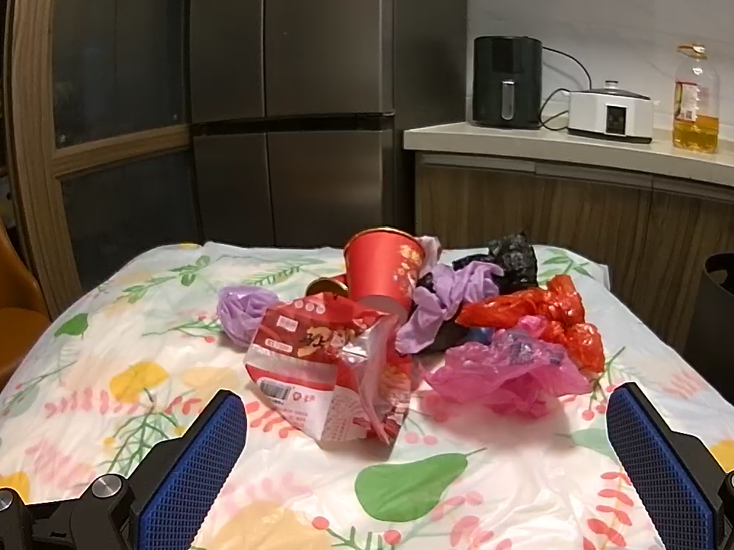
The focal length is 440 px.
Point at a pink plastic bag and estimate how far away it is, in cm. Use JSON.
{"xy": [504, 375], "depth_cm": 29.4}
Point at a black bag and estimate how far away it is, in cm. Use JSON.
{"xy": [510, 255], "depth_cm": 46.8}
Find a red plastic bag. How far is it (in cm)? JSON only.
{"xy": [534, 312], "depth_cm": 40.1}
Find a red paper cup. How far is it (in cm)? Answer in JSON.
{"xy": [382, 261], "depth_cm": 40.0}
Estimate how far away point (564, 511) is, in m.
0.258
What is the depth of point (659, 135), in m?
1.308
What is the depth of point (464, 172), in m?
1.105
